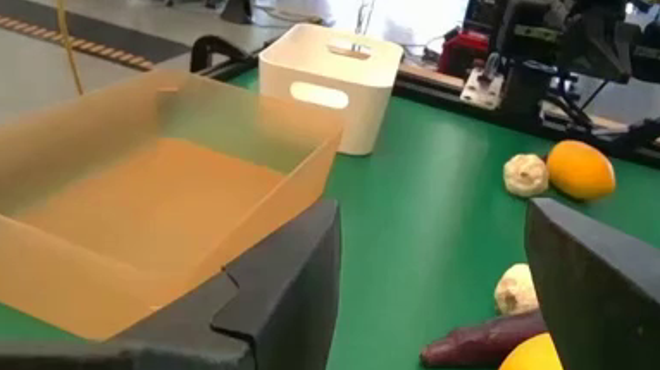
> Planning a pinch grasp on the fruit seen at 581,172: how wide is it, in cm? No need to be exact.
7 cm
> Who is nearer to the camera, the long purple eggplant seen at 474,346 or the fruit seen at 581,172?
The long purple eggplant
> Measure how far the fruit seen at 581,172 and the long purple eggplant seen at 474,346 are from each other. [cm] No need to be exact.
30 cm
